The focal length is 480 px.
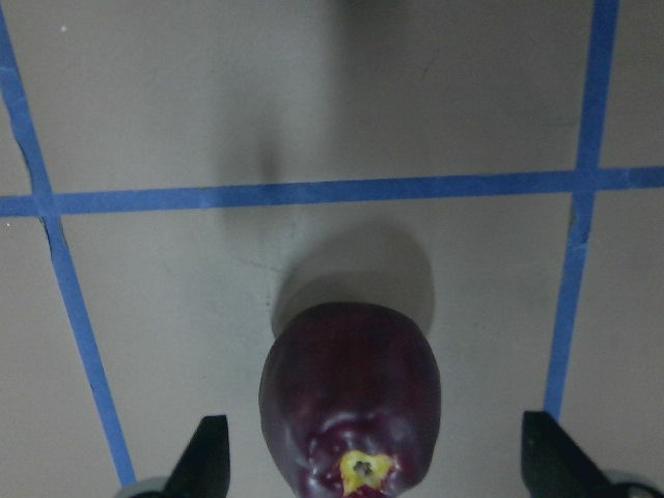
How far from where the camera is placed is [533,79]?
19.3 centimetres

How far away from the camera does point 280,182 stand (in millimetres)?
209

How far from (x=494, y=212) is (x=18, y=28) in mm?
207

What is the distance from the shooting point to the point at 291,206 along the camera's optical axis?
0.21 m

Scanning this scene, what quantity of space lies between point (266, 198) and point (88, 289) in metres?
0.10

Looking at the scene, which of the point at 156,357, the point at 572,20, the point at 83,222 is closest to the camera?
the point at 572,20

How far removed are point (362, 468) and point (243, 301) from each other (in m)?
0.10

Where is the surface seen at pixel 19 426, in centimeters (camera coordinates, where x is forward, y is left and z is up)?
(25.8, 17.0, -9.5)

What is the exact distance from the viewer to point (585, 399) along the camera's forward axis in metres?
0.26

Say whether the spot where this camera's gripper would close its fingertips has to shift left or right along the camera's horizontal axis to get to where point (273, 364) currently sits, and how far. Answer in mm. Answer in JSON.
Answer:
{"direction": "left", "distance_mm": 38}

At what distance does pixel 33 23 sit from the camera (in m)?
0.18

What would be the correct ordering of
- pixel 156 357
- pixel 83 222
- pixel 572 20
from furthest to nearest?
pixel 156 357 > pixel 83 222 > pixel 572 20

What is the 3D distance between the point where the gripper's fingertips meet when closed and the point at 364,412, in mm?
16

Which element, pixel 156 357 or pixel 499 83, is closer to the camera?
pixel 499 83

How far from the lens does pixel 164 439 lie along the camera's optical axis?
263mm

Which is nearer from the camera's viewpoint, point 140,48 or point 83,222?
point 140,48

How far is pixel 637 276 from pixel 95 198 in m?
0.25

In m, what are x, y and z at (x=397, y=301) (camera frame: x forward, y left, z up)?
(0.233, -0.031, -0.024)

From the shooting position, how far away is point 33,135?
0.20 m

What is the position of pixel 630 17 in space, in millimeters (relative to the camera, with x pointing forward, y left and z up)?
(185, -114, 90)

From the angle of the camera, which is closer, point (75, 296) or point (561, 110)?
point (561, 110)

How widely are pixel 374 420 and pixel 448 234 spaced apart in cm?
9.0

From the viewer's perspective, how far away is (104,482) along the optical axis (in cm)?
27.3

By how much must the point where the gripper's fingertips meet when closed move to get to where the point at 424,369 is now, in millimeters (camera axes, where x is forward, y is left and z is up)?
(33, -24, 10)

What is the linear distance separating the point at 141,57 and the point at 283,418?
0.15 m

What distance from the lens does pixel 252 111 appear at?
0.647ft

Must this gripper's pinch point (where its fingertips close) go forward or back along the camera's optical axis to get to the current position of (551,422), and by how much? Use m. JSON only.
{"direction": "back", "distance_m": 0.026}
